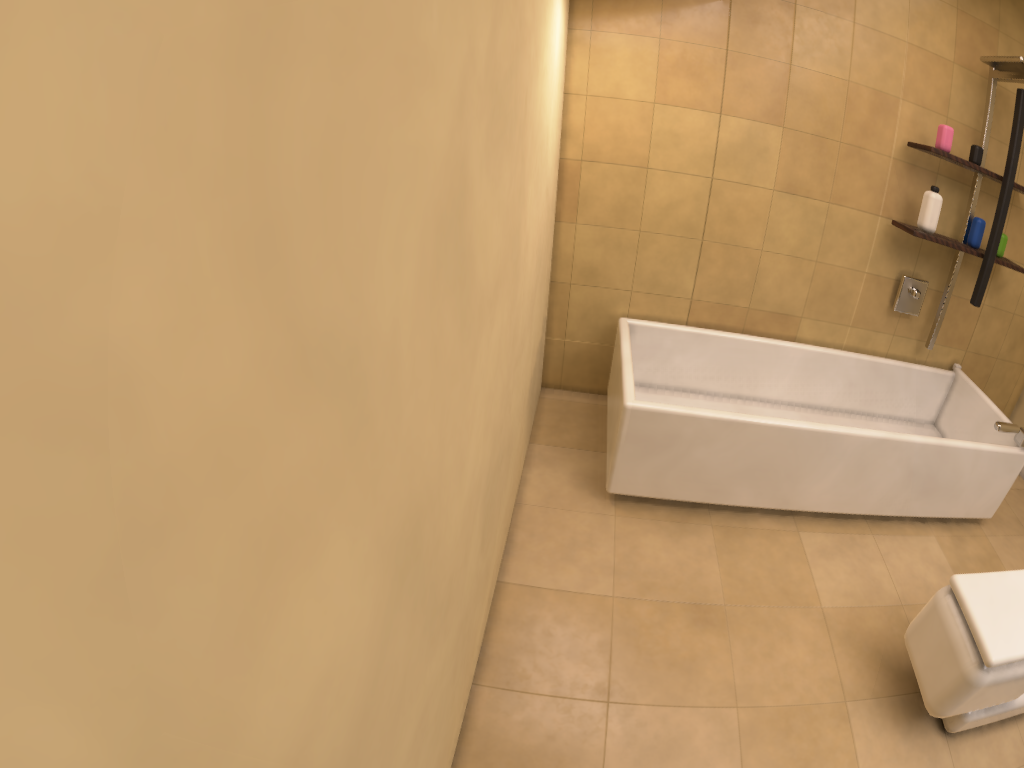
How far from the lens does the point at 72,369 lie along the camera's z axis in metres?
0.13

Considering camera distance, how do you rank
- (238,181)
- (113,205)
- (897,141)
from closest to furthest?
(113,205), (238,181), (897,141)

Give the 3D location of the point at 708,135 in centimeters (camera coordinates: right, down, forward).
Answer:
(86.6, -109.5, 197.5)

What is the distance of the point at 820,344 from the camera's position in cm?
235.7

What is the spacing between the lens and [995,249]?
1589 mm

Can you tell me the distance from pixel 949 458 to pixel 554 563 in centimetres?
175.6

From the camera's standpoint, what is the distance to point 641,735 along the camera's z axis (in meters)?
1.17

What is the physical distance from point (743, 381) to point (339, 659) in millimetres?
2470

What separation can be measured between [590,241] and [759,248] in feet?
2.68

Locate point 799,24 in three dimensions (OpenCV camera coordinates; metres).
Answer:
(1.259, -1.574, 1.619)

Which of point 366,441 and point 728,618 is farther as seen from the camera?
point 728,618

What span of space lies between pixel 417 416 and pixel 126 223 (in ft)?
1.38

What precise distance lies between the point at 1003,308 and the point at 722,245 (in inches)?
74.18

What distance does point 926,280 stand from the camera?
2053 millimetres

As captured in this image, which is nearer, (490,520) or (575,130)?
(490,520)

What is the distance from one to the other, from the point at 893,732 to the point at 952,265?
217.0 centimetres

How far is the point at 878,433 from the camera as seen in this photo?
1.65m

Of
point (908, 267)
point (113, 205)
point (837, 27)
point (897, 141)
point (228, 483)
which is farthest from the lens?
point (908, 267)

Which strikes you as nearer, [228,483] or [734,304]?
[228,483]

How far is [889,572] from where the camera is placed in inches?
63.92

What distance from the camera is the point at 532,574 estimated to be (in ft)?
5.55

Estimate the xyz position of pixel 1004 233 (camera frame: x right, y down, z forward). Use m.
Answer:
(2.677, -0.818, 1.797)

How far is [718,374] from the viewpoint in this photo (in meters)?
2.45
